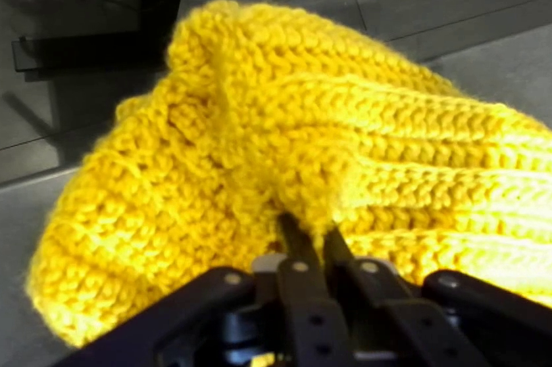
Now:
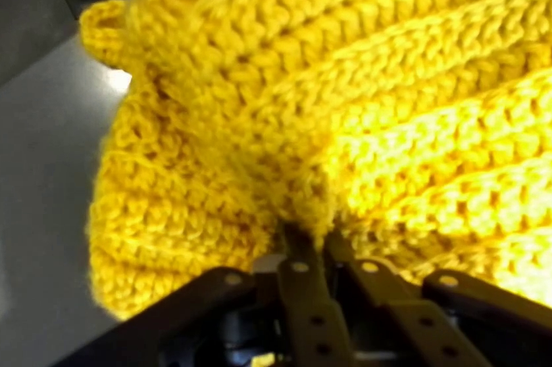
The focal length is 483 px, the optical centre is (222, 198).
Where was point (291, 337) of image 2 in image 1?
on the gripper
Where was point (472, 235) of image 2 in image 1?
out of view
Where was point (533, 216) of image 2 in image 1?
out of view
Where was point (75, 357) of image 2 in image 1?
on the gripper
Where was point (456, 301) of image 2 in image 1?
on the gripper
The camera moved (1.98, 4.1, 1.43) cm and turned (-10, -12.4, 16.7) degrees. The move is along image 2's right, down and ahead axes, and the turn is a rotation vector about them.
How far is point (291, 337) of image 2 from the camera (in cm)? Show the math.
In image 1: it moves with the camera, so can't triangulate
Estimated depth ~ 9.3 cm
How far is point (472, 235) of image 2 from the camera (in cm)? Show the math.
In image 1: out of view, so can't triangulate
Estimated depth ~ 14.9 cm
